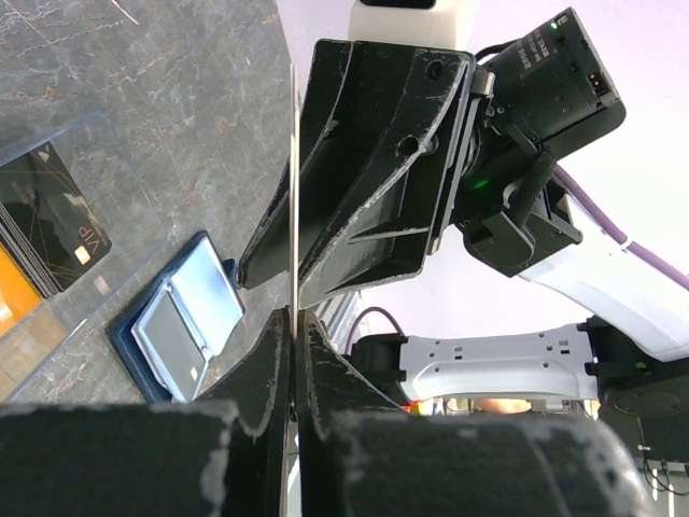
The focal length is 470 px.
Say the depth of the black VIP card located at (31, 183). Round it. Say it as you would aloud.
twenty-eight centimetres

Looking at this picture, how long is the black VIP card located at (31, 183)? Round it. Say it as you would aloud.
eight centimetres

